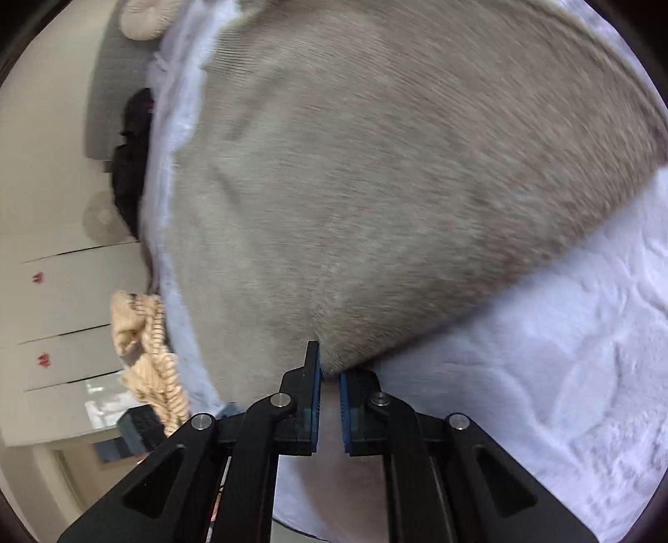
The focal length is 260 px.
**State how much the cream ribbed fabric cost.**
The photo doesn't show what the cream ribbed fabric cost, so I can't tell.

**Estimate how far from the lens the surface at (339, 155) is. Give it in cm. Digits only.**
9.6

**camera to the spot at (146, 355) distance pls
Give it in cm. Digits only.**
60.4

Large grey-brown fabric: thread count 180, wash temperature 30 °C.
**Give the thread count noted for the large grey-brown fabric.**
180

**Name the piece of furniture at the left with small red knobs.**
A white chest of drawers

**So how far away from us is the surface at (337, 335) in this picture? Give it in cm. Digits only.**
11.3

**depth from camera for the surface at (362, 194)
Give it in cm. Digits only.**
9.2

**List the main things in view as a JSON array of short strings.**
["grey-brown fabric", "white bedding", "black gripper", "white drawers", "cream ribbed fabric", "black fabric item"]

